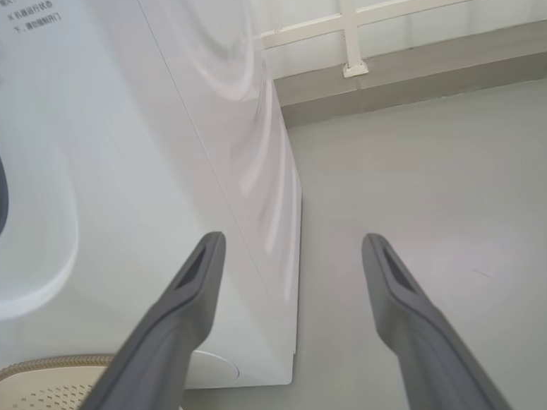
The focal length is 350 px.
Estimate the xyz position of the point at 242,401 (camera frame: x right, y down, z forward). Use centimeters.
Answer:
(-4.2, 26.6, 46.3)

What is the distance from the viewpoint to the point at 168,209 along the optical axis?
260mm

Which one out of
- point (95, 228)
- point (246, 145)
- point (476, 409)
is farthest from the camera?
point (246, 145)

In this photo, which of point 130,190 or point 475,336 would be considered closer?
point 130,190

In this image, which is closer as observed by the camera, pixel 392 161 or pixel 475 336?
pixel 475 336

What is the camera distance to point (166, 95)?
23.9cm

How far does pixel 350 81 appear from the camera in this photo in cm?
106.9

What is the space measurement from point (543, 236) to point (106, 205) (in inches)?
24.12

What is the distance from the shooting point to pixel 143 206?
0.260 meters

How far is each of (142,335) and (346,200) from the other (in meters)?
0.694

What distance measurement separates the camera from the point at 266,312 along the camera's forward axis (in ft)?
1.264

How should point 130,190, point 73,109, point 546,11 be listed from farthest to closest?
point 546,11
point 130,190
point 73,109

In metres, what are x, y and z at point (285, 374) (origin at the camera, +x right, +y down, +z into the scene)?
(0.015, 0.211, 0.425)

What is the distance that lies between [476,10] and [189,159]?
1.183 metres

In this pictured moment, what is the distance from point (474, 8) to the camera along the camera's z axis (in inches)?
41.09

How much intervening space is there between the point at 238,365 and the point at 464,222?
450 mm

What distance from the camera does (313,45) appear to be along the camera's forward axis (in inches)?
44.82

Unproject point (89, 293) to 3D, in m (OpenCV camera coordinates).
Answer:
(-0.176, 0.086, 0.336)

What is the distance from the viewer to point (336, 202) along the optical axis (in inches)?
29.40

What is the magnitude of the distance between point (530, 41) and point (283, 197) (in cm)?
91.6

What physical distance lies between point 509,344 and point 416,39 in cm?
100.6

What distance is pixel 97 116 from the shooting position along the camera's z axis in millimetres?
218

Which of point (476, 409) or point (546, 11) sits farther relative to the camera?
point (546, 11)
